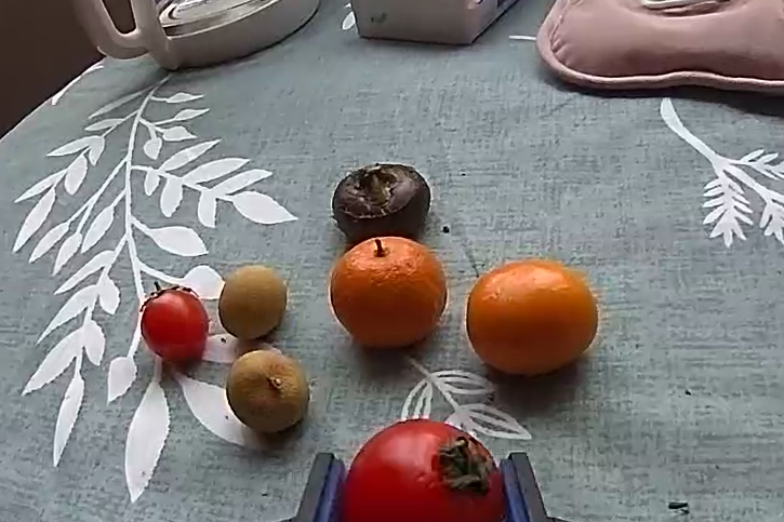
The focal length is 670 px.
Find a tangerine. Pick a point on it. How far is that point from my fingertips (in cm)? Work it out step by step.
Where the fingertips would meet: at (421, 491), depth ≈ 12.9 cm
Tangerine: at (389, 285), depth ≈ 21.9 cm
Forward = object depth - fingertip depth = 21.9 - 12.9 = 9.0 cm
Right of the fingertips ≈ -1.0 cm
Down from the fingertips ≈ -4.4 cm
Distance = √(forward² + right² + down²) = √(9.0² + (-1.0)² + (-4.4)²) = 10.1 cm
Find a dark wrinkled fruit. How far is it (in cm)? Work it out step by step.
Pixel: (377, 197)
Opposite edges: (332, 206), (430, 197)
Span in pixels = √((430 - 332)² + (206 - 197)²) = 98 px
True span ≈ 4.1 cm
Depth = focal length · true span / span in pixels = 670 · 4.1 / 98 = 28.0 cm
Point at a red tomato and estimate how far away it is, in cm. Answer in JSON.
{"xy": [420, 509], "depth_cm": 10.3}
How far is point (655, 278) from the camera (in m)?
0.234
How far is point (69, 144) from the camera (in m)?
0.404
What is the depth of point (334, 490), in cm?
10.6
